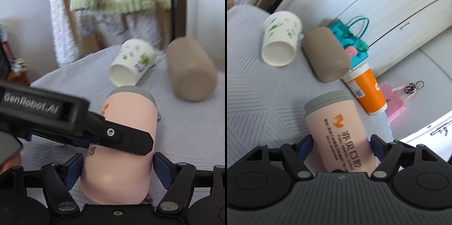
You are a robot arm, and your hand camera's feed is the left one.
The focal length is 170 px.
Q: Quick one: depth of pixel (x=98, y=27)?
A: Roughly 138.9 cm from the viewpoint.
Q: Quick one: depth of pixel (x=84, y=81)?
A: Roughly 33.6 cm from the viewpoint.
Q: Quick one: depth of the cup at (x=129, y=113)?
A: Roughly 14.1 cm from the viewpoint.
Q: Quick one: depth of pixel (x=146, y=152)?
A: Roughly 11.9 cm from the viewpoint.
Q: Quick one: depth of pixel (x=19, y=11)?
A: Roughly 100.7 cm from the viewpoint.
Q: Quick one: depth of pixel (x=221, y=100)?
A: Roughly 25.2 cm from the viewpoint.
